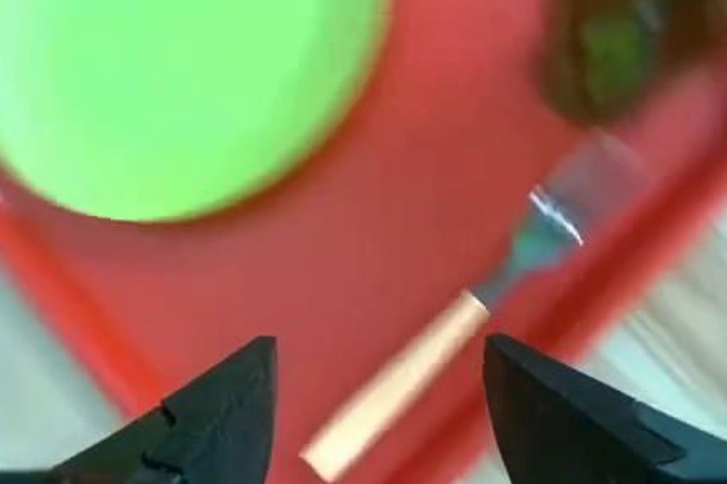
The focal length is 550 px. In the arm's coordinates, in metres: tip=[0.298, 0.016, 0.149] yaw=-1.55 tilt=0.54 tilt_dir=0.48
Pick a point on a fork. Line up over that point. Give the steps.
Fork: pixel (399, 381)
Spot straight below the gripper: (442, 341)
Offset right in the picture ~ -0.020 m
Offset up in the picture ~ -0.019 m
Picture right, in the arm's axes = (cos(yaw), sin(yaw)) = (cos(-1.55), sin(-1.55)) = (0.021, -1.000)
Picture up, in the arm's axes = (-sin(yaw), cos(yaw)) = (1.000, 0.021)
Move = offset right * picture right + offset up * picture up = -0.020 * (0.021, -1.000) + (-0.019) * (1.000, 0.021) = (-0.019, 0.020) m
Goal = tip + move = (0.298, 0.016) + (-0.019, 0.020) = (0.279, 0.036) m
Length of the move = sqrt((-0.019)**2 + 0.020**2) = 0.028 m
Lined up before the move (within 0.02 m)? 0.028 >= 0.02, so no
